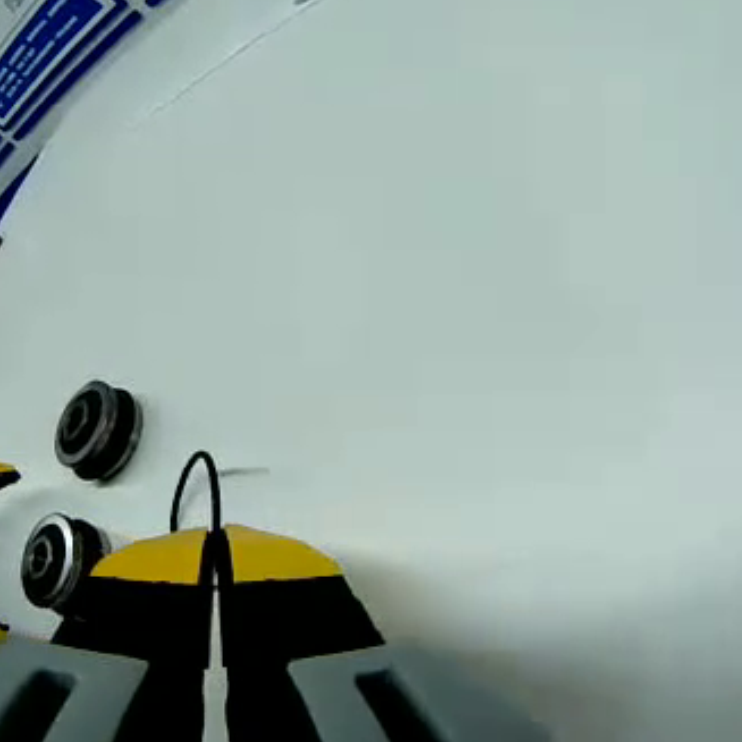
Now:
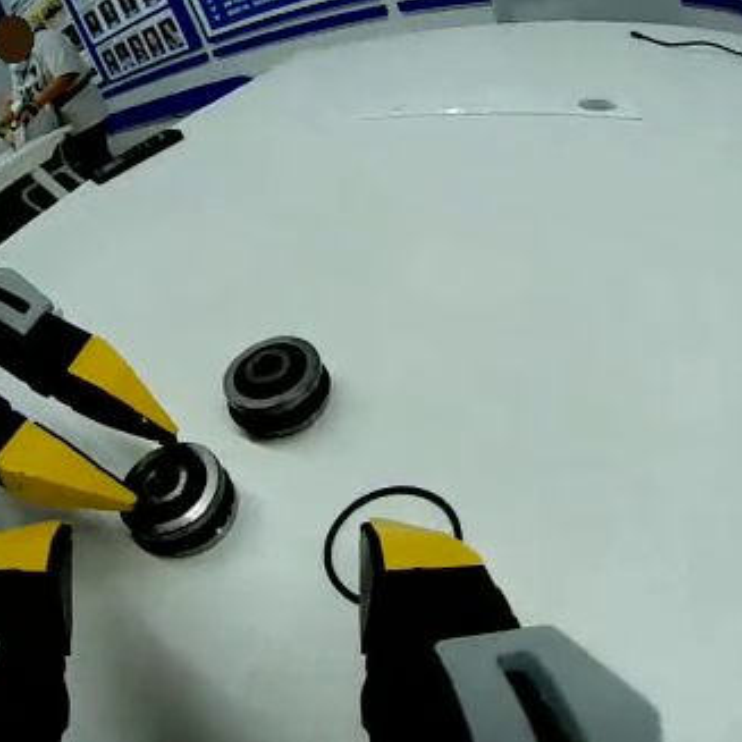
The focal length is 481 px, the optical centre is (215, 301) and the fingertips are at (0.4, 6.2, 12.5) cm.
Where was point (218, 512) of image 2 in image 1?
[85, 559]
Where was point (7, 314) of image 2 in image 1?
out of view
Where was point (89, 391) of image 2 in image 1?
out of view
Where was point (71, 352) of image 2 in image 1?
out of view
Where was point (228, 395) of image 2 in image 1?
[61, 461]
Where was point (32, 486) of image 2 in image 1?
out of view
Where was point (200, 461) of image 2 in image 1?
[56, 526]
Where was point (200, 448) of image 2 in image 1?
[52, 515]
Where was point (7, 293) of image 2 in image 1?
out of view
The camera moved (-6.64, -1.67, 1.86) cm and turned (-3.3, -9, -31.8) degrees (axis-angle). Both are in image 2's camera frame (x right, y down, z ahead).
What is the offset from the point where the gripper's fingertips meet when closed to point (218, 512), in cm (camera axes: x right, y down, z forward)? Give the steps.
In image 1: (85, 559)
Lens distortion: too large to triangulate
Depth by eye ~ 15.3 cm
Right of the camera ~ 0.1 cm
Down from the camera ~ 7.2 cm
From the fingertips = (right, down, depth) - fingertips = (0.1, 7.2, 15.3) - (0.4, 6.2, 12.5) = (-0.3, 1.0, 2.8) cm
Between the fingers? no
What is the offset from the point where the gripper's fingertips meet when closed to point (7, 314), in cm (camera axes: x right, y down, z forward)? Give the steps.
In image 1: out of view, so can't triangulate
Depth by eye ~ 17.4 cm
Right of the camera ~ -8.0 cm
Down from the camera ~ 0.5 cm
From the fingertips = (right, down, depth) - fingertips = (-8.0, 0.5, 17.4) - (0.4, 6.2, 12.5) = (-8.4, -5.7, 4.9) cm
Between the fingers? no
